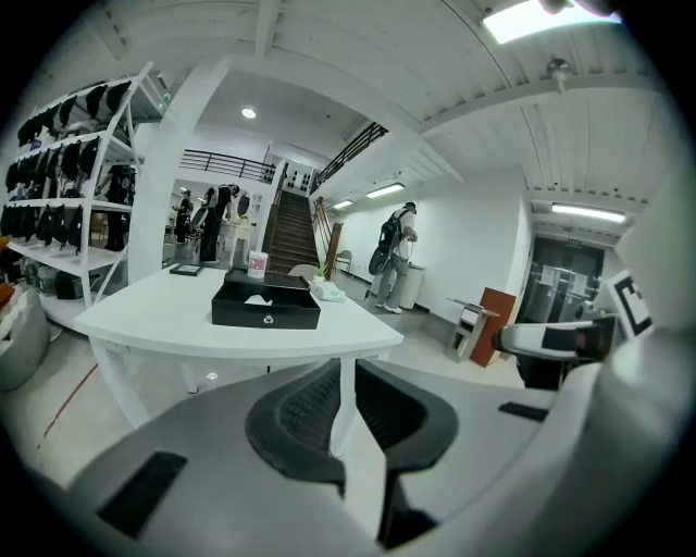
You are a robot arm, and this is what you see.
[request] How much distance lies between point 359,217 and the box @ 266,310, point to point?
[reply] 5.01 m
[request] In terms of depth, which comes first from the camera: the box @ 266,310 or point 427,349?
[reply] the box @ 266,310
[request] What's the depth of point 480,282 in this frame?
[reply] 2.07 m
